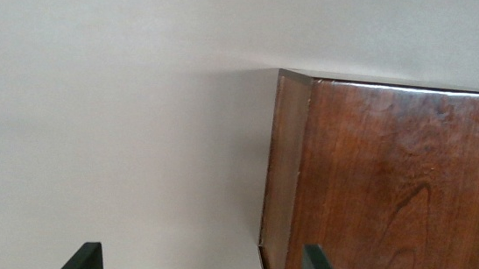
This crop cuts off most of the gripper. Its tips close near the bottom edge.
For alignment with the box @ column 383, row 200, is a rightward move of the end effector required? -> Yep.
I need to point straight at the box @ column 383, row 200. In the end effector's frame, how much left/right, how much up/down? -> 0.206 metres to the right, then 0.041 metres down.
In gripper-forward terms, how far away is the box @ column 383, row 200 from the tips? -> 0.247 metres.
